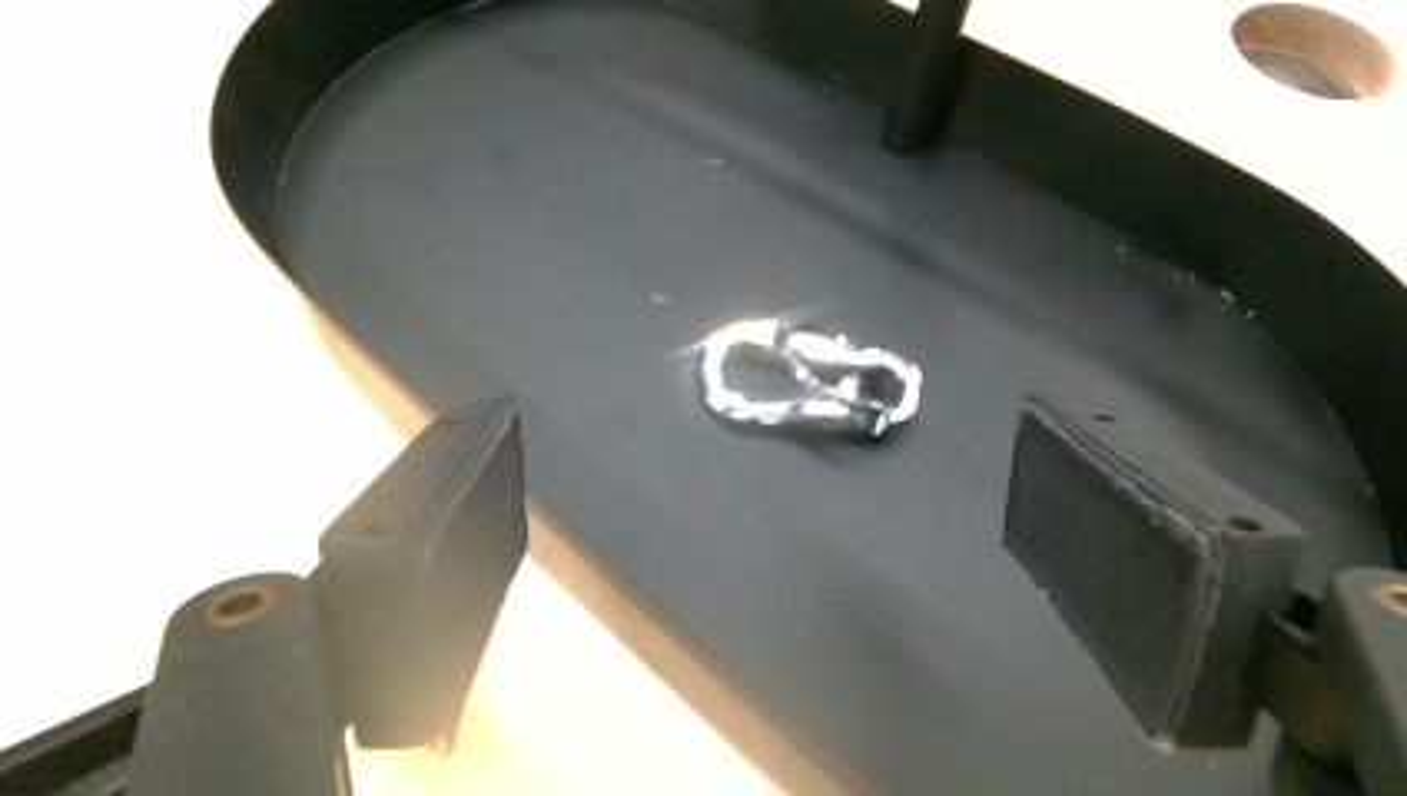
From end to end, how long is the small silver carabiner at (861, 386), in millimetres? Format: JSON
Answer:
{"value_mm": 50}
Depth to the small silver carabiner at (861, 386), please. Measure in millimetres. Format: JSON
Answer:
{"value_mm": 164}
